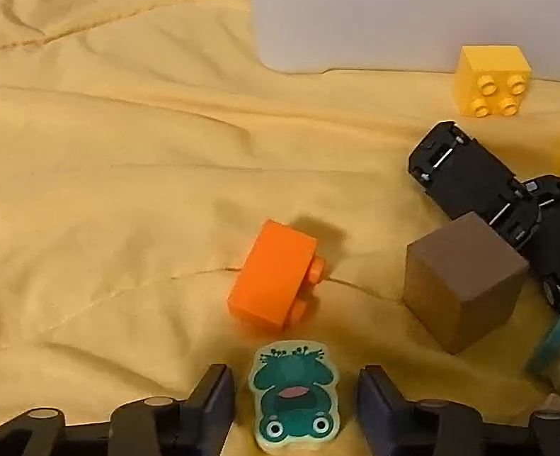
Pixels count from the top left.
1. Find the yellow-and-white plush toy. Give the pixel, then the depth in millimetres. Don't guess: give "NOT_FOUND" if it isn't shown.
NOT_FOUND
2. I'm checking: the point at 212,349 further than 80 mm from the camera?
yes
3. From the camera's point of view, is the frog eraser more than 100 mm away? Don't guess: give "NOT_FOUND" if it isn't shown.
yes
4. Locate the yellow cloth and estimate the distance from the camera (millimetres). Don't guess: give "NOT_FOUND" if it isn't shown.
96,154, 225 mm
5. Where in the image do you see an orange brick, and how far from the camera (in millimetres)? Don't guess: give "NOT_FOUND" if it isn't shown.
273,271, 170 mm
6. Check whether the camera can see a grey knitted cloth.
no
7. What depth does the camera see the point at 391,138 at? (Unit: millimetres) A rough figure will do.
The depth is 237 mm.
8. Need depth of the brown cube from the camera. (Unit: millimetres) A rough figure will do. Don't guess: give "NOT_FOUND" if it isn't shown.
Roughly 154 mm.
